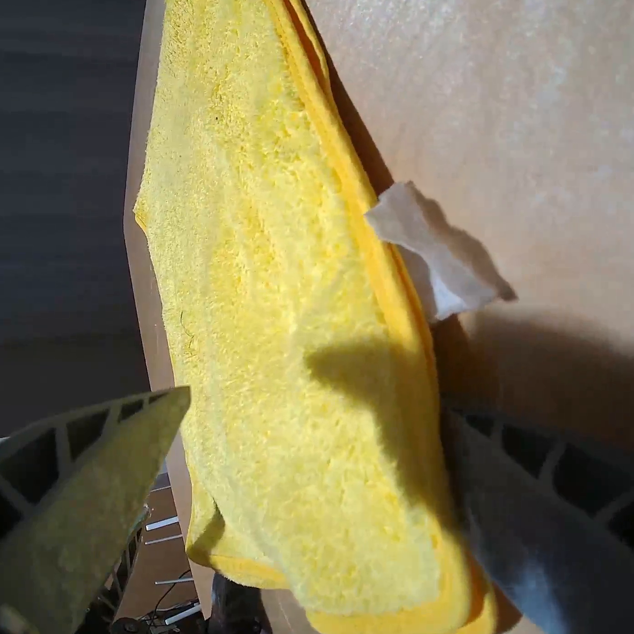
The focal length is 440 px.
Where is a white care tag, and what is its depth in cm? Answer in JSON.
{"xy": [437, 259], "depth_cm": 10.0}
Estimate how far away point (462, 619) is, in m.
0.09
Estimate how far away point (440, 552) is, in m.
0.10
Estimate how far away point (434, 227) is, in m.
0.11
